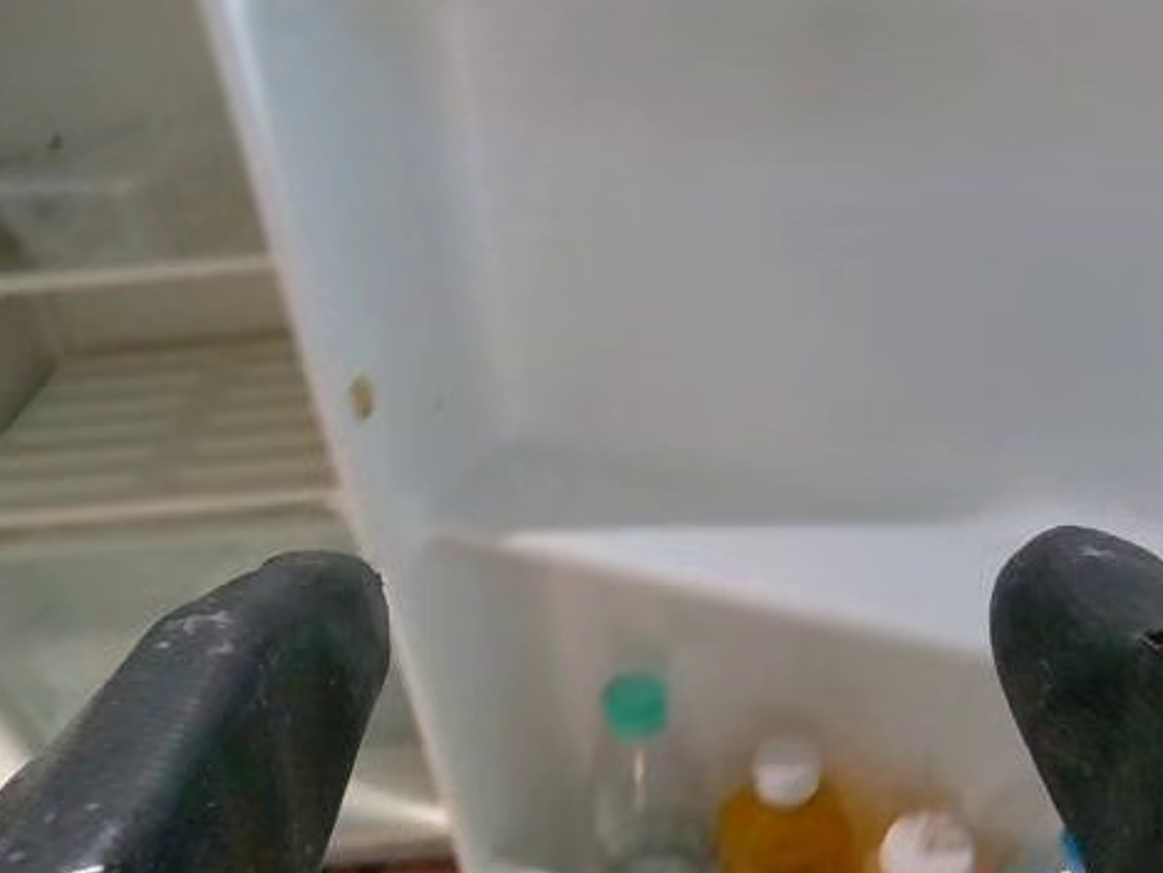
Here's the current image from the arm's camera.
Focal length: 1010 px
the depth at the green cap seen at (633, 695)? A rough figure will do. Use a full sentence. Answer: The camera is separated from the green cap seen at (633, 695) by 48 cm.
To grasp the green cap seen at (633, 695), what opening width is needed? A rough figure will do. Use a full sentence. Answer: In reality, the green cap seen at (633, 695) is 3 cm wide.
